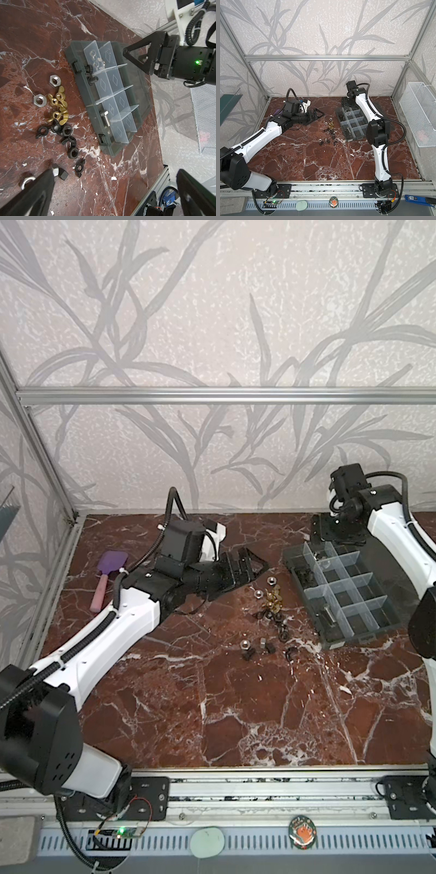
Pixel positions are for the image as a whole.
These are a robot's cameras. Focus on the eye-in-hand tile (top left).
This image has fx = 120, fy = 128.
[request] Forward gap along the gripper's pointing direction between gripper tips and the box seen at (112,152)?
(A) 0.18 metres
(B) 0.33 metres
[reply] A
